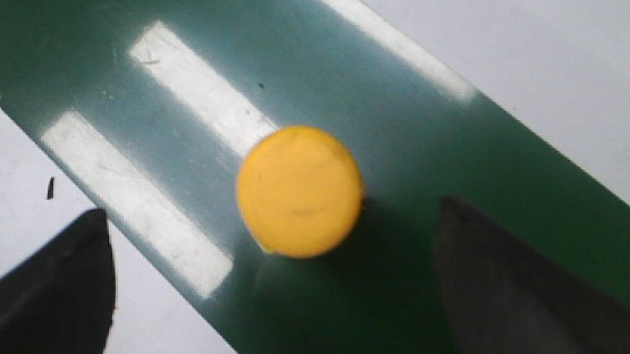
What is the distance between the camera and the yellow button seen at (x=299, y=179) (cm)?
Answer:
15.8 cm
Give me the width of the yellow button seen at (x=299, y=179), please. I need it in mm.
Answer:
36 mm
